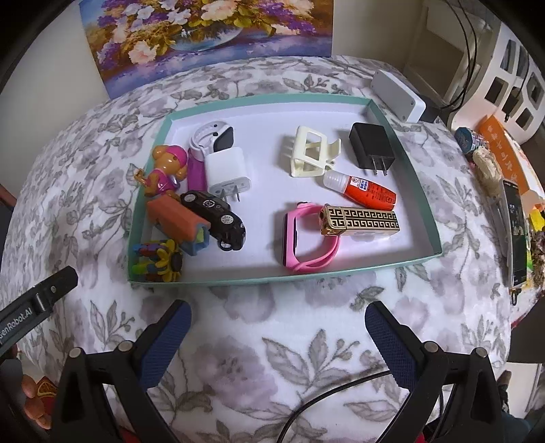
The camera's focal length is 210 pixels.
Which is nearest the camera out of the black toy car at pixel 215,218 and the pink watch at pixel 307,239?
Answer: The black toy car
Which is nearest the camera out of the white charger at pixel 227,170 and the white box at pixel 397,94?
Answer: The white charger
Which is nearest the camera out of the gold patterned lighter at pixel 359,220 and the black charger at pixel 371,145?
Answer: The gold patterned lighter
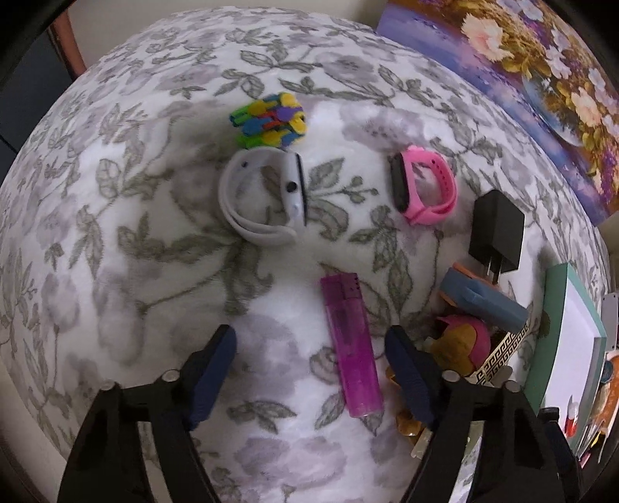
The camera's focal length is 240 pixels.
Which is nearest the camera out of point 335,68 and the floral tablecloth at pixel 116,232?
Answer: The floral tablecloth at pixel 116,232
Which is nearest the camera out of point 204,444 and point 157,123?
Answer: Point 204,444
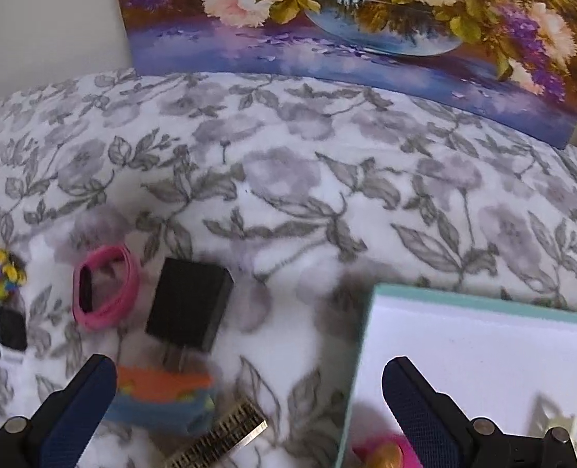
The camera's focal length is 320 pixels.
Which is nearest the camera out of point 364,47 and the blue case at pixel 163,396?
Answer: The blue case at pixel 163,396
Which is nearest the camera out of the teal tray at pixel 496,308 and point 139,108?
Answer: The teal tray at pixel 496,308
